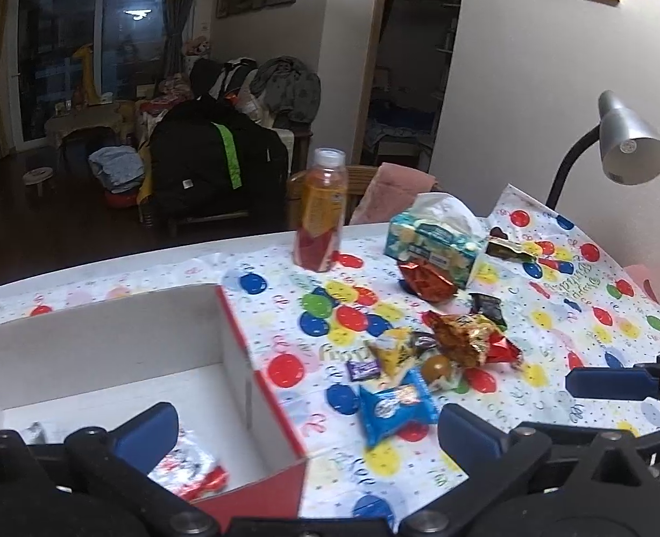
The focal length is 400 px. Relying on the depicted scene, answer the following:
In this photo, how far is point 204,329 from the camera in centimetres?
39.8

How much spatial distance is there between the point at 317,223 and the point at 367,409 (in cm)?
29.3

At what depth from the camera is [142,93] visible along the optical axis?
3.842 metres

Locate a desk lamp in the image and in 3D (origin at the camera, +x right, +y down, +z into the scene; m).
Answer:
(631, 140), at (0.496, -0.226, 0.501)

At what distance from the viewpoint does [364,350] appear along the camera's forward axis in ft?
1.586

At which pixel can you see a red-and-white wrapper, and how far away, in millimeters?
[196,469], 288 millimeters

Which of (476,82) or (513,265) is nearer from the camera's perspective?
(513,265)

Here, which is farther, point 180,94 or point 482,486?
point 180,94

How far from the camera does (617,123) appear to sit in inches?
20.58

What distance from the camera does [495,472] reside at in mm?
73

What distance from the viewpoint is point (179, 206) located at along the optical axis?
6.025 ft

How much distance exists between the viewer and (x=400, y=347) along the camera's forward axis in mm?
449

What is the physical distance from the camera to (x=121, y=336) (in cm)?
35.4

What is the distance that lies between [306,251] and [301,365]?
0.212 metres

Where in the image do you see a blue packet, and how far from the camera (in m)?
(395,403), 0.373 m

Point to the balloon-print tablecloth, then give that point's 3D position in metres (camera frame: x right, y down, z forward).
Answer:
[547, 402], at (0.281, 0.163, 0.438)

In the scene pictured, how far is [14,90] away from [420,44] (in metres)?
4.377

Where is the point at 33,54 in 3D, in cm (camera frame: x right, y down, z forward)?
(-323.8, -254.1, 310.0)

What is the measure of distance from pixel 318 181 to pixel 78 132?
10.121 ft

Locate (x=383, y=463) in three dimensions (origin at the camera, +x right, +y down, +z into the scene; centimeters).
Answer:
(5.3, 18.3, 34.8)

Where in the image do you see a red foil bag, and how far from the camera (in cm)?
(425, 280), 58.2 cm

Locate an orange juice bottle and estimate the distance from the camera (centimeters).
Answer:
[321, 209], 57.1 centimeters

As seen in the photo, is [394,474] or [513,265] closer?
[394,474]
